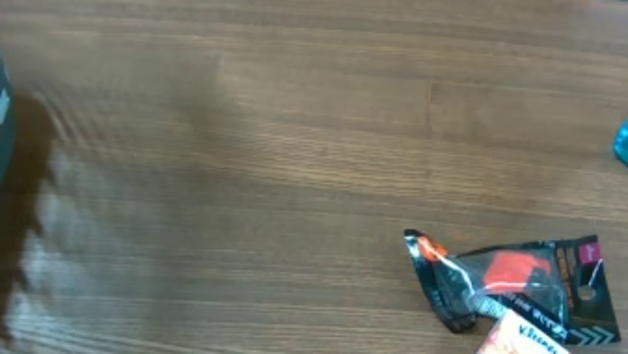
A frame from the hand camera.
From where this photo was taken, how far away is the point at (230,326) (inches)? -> ~14.7 inches
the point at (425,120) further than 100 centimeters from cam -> no
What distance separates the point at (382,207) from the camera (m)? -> ~0.422 meters
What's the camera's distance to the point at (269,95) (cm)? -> ~46.0 centimeters
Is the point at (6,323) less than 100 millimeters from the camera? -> no
